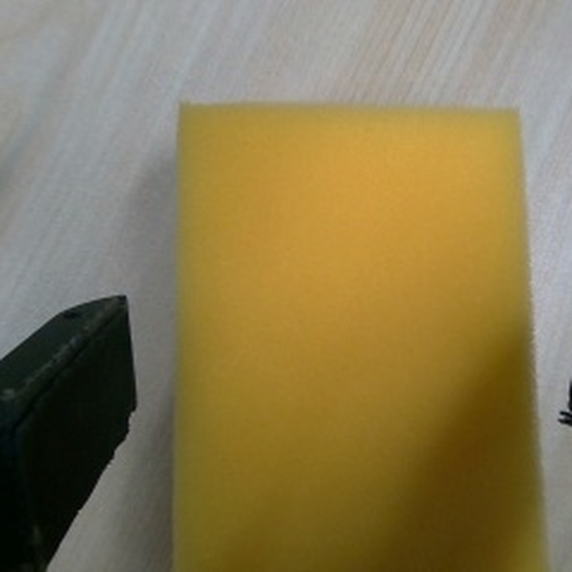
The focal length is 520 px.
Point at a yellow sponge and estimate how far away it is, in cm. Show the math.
Location: (358, 465)
Endpoints: (179, 338), (530, 338)
Apparent size = 530 - 179 = 351 px
Actual size: about 6.7 cm
Distance from the camera = focal length * actual size / apparent size = 520 * 6.7 / 351 = 9.9 cm
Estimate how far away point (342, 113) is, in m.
0.10
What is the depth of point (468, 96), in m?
0.14
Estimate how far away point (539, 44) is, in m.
0.14
